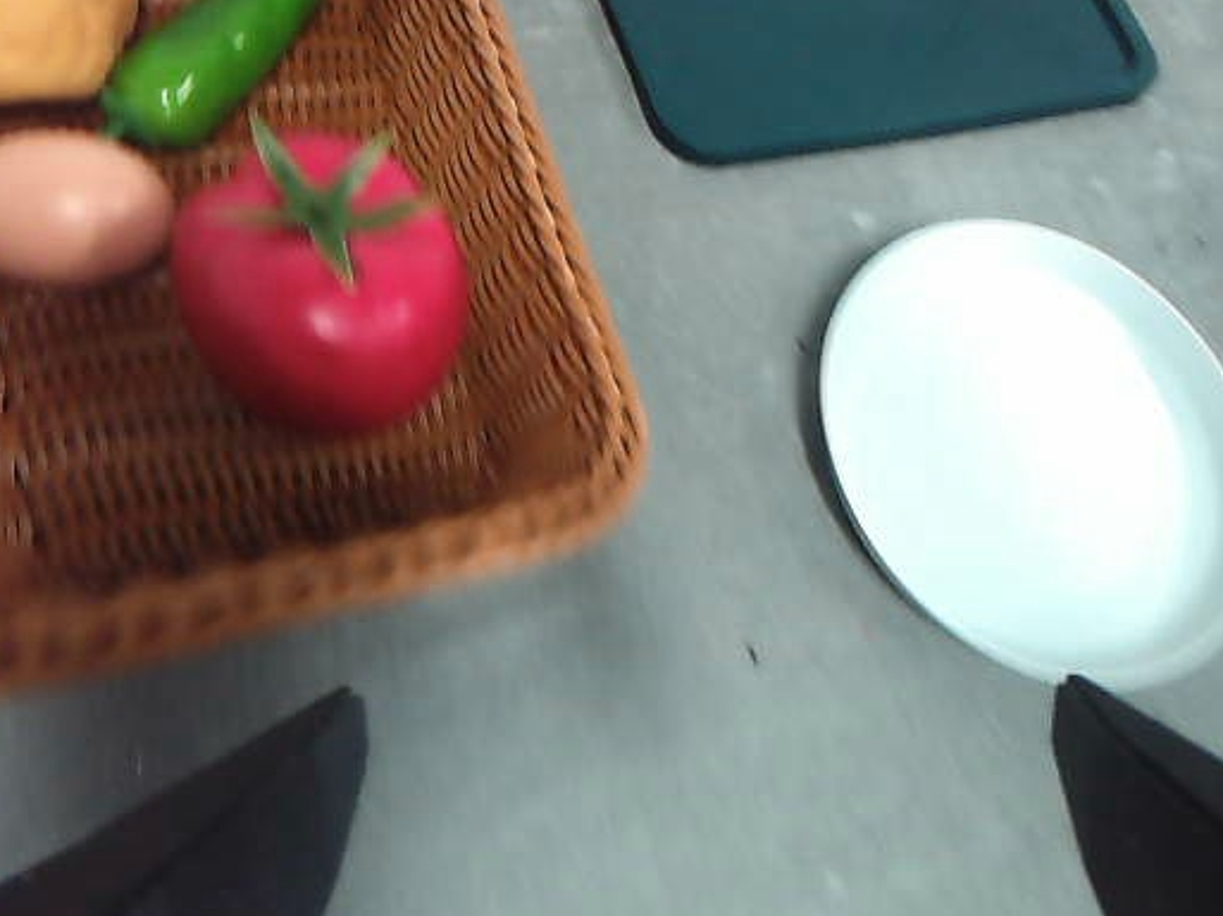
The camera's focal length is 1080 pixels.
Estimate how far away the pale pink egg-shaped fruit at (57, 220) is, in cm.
30.0
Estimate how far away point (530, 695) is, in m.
0.334
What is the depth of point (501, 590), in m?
0.344
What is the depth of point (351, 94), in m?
0.387
